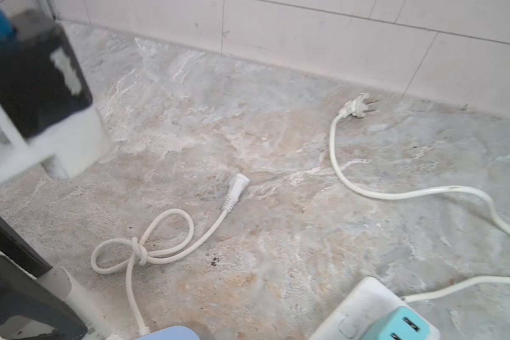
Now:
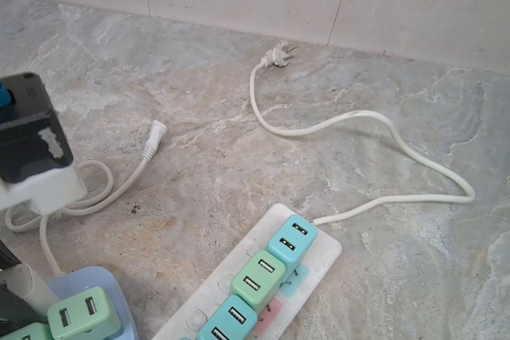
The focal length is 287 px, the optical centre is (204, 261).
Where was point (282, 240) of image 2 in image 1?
[393, 335]
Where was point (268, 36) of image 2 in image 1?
[342, 81]
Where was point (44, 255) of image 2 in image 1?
[128, 304]
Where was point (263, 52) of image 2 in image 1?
[340, 101]
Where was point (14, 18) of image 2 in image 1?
[93, 51]
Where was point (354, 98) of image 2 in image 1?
[437, 157]
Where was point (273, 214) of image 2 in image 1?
[367, 290]
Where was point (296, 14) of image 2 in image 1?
[375, 63]
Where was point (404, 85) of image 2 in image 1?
[491, 145]
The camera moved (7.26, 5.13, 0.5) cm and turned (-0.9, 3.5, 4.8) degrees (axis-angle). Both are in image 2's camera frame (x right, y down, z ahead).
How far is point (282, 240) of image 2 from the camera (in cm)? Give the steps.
Match in image 1: (393, 335)
Lens distortion: small, but non-square pixels can throw off triangulation
Depth ≈ 22.2 cm
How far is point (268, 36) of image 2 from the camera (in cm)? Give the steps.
Match in image 1: (342, 81)
Lens distortion: small, but non-square pixels can throw off triangulation
Depth ≈ 50.5 cm
